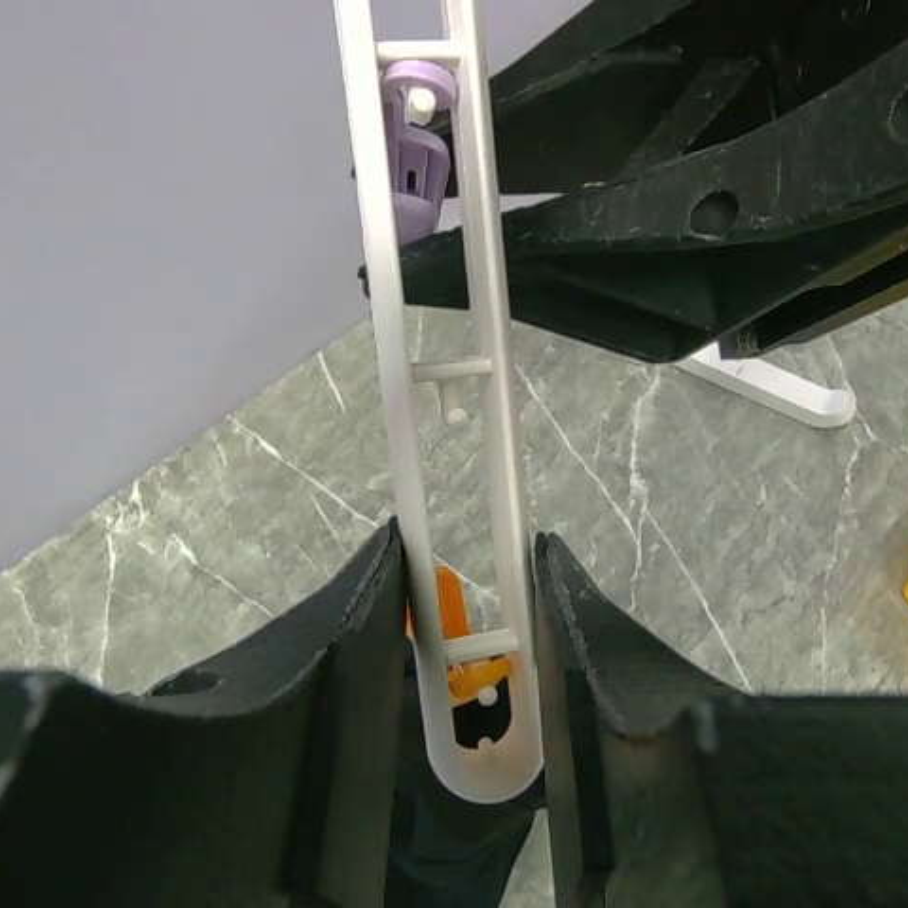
In the direction the gripper is pointing, how far off is the lilac clip at (419, 156)? [metres]
0.045 m.

gripper to the lilac clip at (419, 156): go left or go right?
Left.

